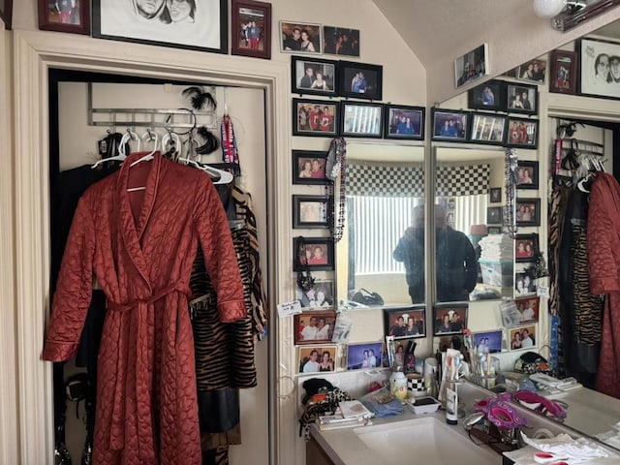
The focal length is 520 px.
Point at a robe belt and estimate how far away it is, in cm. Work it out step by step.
Position in the image: (140, 377)
Edges: (139, 456), (148, 297)
Apparent span = √((148 − 139)² + (456 − 297)²) = 159 px
Physical span ≈ 56.7 cm
Depth = focal length × physical span ÷ apparent span = 520 × 56.7 ÷ 159 = 185.4 cm
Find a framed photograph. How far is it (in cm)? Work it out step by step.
Position in the image: (359, 80)
Edges: (338, 76), (382, 85)
Apparent span = √((382 − 338)² + (85 − 76)²) = 45 px
Physical span ≈ 18.7 cm
Depth = focal length × physical span ÷ apparent span = 520 × 18.7 ÷ 45 = 216.1 cm
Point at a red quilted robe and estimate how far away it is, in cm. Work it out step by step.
Position in the image: (144, 304)
Edges: (136, 461), (156, 153)
Apparent span = √((156 − 136)² + (461 − 153)²) = 309 px
Physical span ≈ 112.0 cm
Depth = focal length × physical span ÷ apparent span = 520 × 112.0 ÷ 309 = 188.5 cm
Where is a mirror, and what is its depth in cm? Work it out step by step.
Position in the image: (379, 221)
Edges: (367, 304), (388, 143)
Apparent span = √((388 − 367)² + (304 − 143)²) = 162 px
Physical span ≈ 68.7 cm
Depth = focal length × physical span ÷ apparent span = 520 × 68.7 ÷ 162 = 220.5 cm
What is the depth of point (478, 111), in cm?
206.2
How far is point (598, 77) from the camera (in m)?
1.56
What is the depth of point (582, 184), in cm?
164.4
